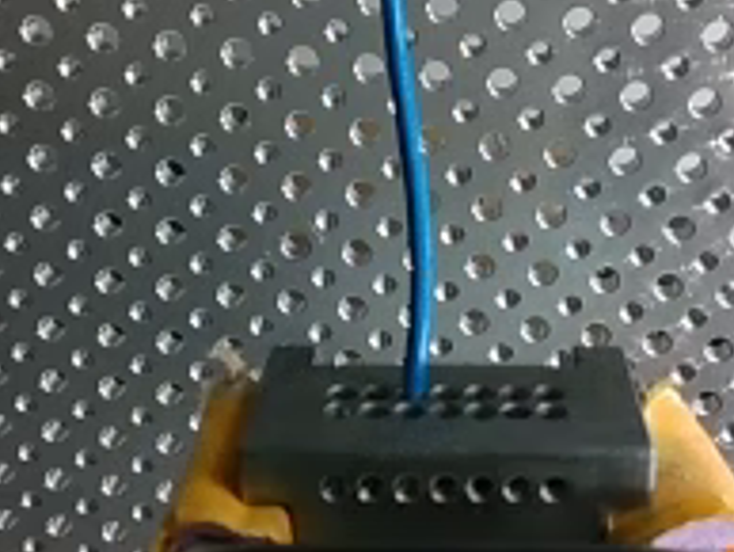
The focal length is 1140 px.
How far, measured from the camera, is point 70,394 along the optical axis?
1.309 ft

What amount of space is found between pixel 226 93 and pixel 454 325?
104 mm

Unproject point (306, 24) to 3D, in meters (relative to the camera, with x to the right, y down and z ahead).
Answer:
(-0.018, -0.074, 0.338)

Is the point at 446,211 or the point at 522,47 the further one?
the point at 446,211

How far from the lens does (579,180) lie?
348mm

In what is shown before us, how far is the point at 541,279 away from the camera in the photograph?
1.191 ft

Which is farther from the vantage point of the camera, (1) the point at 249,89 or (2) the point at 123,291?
(2) the point at 123,291

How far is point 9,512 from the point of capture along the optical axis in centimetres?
42.3

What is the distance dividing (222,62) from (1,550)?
0.205 m

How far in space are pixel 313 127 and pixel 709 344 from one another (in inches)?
5.71

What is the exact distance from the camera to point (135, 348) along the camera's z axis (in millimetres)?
389

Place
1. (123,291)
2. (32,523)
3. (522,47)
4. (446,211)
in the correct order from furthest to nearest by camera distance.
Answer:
(32,523)
(123,291)
(446,211)
(522,47)

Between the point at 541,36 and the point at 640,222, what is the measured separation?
66mm

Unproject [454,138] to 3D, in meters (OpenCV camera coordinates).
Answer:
(0.027, -0.042, 0.347)

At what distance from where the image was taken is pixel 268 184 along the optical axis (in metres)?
0.360

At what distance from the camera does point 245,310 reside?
1.242 ft

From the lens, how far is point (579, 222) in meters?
0.354

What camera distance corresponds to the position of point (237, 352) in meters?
0.386

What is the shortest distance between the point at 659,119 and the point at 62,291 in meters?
0.199

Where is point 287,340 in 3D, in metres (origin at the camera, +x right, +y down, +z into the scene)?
(-0.026, 0.022, 0.382)

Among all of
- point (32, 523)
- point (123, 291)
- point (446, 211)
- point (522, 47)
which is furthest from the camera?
point (32, 523)

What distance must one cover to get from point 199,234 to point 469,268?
0.087 meters

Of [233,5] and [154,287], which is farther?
[154,287]
